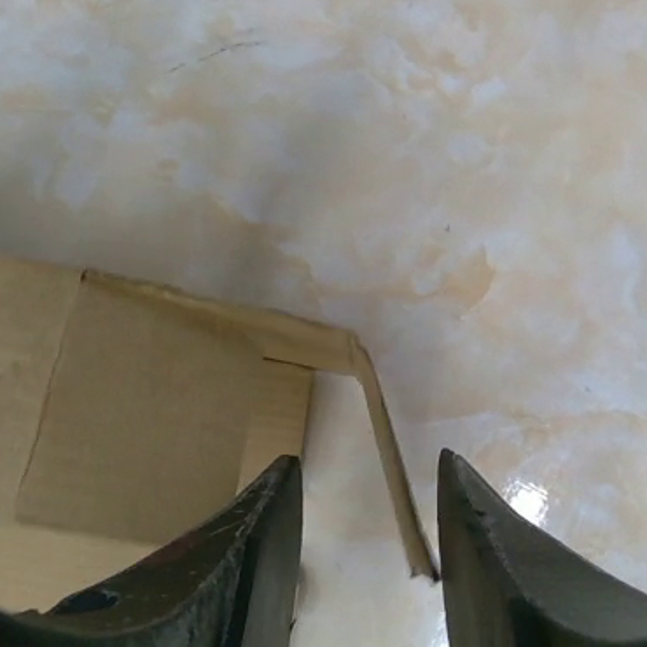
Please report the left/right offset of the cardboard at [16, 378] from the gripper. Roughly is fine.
Best guess: 71 millimeters to the left.
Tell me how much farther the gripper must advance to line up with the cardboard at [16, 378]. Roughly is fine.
7 millimeters or so.
